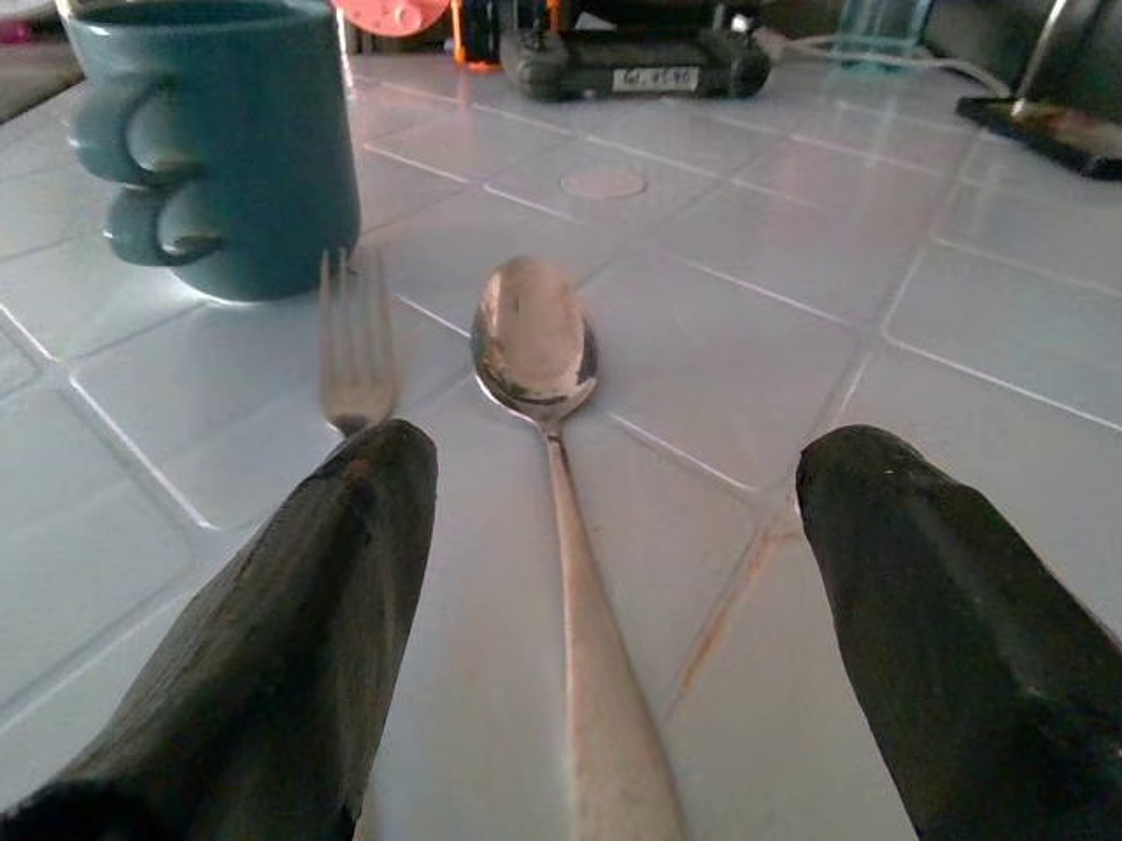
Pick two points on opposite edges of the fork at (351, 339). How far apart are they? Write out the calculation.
Actual size ≈ 2.5 cm
Opposite edges: (319, 339), (393, 339)
Size in the image = 393 - 319 = 74 px
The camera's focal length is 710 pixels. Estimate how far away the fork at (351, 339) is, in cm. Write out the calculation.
Distance from the camera = focal length × actual size / size in the image = 710 × 2.5 / 74 = 24.0 cm
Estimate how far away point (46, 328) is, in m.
0.248
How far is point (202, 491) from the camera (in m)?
0.181
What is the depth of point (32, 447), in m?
0.195
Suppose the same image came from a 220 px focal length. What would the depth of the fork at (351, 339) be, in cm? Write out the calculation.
Distance from the camera = focal length × actual size / size in the image = 220 × 2.5 / 74 = 7.4 cm
